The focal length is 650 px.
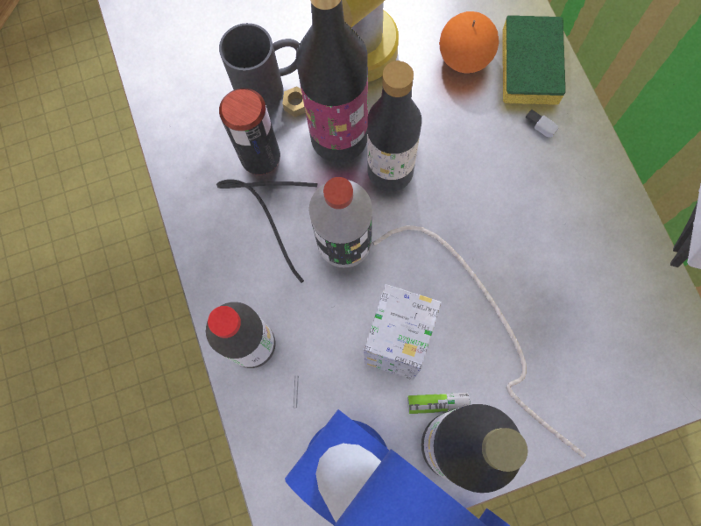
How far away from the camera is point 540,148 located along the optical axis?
85.2 cm

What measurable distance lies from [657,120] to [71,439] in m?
1.318

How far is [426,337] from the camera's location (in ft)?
2.175

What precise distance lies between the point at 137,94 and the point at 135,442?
2.675 ft

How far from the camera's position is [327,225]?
2.270 feet

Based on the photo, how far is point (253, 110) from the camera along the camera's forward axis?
0.729 metres

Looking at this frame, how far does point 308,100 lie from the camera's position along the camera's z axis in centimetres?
72.1

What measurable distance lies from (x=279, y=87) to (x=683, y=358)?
606mm

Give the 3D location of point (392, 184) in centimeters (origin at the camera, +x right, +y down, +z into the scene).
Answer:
(5.2, -9.8, 81.8)

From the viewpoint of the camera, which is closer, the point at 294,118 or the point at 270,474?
the point at 270,474

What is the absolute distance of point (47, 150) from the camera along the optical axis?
5.197ft

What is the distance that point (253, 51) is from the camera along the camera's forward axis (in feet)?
2.782

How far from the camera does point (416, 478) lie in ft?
1.219

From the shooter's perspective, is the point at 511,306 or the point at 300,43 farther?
the point at 511,306

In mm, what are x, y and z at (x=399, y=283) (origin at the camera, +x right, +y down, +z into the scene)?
(60, 26, 810)

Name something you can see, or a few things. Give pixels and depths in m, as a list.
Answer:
- bottle (393,130): 0.691 m
- box (400,332): 0.665 m

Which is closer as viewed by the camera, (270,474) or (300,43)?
(300,43)

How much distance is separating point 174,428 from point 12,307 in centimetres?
47.3
